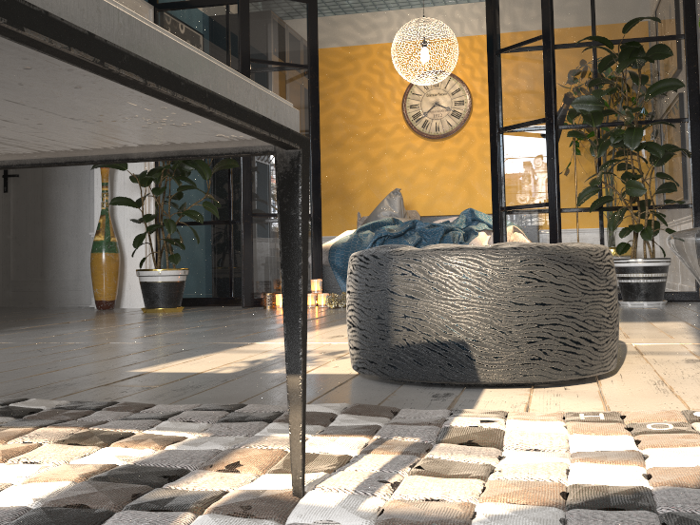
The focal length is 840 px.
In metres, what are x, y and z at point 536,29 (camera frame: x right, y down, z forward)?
(1.24, -1.55, 5.51)

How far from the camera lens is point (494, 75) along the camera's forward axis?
5.87 metres

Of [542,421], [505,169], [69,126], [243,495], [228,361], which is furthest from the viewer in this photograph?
[505,169]

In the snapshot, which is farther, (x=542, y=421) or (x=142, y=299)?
(x=142, y=299)

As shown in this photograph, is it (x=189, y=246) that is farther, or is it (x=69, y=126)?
(x=189, y=246)

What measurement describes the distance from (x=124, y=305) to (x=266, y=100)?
18.9 feet

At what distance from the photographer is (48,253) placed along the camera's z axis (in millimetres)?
7023

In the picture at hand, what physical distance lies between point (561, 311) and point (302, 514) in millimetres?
1167

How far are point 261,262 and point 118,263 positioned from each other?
111 centimetres

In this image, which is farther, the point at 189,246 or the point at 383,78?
the point at 383,78

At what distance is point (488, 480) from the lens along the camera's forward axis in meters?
1.13

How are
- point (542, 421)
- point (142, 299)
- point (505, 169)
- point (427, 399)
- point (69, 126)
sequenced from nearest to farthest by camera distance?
point (69, 126)
point (542, 421)
point (427, 399)
point (505, 169)
point (142, 299)

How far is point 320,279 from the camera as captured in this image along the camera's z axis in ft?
20.4

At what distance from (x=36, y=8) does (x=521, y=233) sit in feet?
17.6

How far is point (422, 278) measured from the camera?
79.5 inches

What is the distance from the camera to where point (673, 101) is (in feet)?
18.5

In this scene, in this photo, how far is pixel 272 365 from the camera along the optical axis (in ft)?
8.45

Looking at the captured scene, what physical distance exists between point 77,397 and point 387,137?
7.03 metres

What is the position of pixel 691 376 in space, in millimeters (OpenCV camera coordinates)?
(878, 291, 2177)

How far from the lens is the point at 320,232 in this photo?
6207 mm

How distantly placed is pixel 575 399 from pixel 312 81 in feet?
15.4

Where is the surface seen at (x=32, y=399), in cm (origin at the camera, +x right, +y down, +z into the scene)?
(-69, 30, 185)

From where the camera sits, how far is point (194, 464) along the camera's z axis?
4.09 feet
